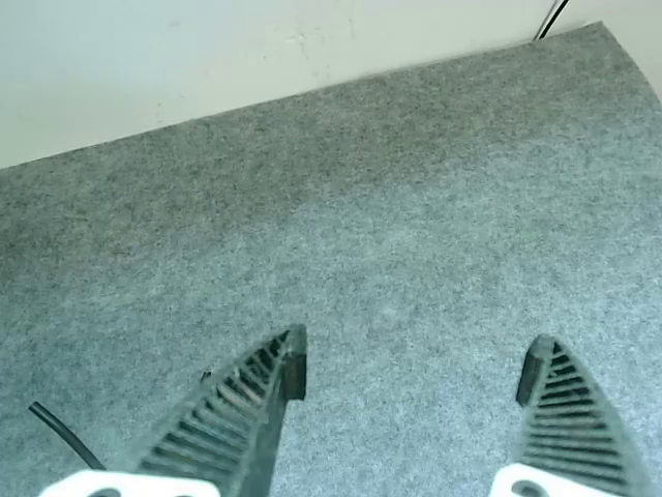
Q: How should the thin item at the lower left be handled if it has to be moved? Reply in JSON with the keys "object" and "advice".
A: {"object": "black cable", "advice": "Grip it gently and move it slowly, without pulling hard or bending it sharply."}
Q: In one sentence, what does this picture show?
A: A wrist-camera view shows two dark ribbed gripper fingers held open over an empty-looking grey felt-like mat, with a black cable at the lower left and a pale surface along the top.
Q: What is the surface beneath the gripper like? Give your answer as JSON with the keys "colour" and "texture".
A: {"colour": "mottled grey", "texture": "soft and felt-like"}
Q: I'd like to know how much farther point <298, 274> is than point <205, 439> from where the camera is.
A: About 9.3 inches
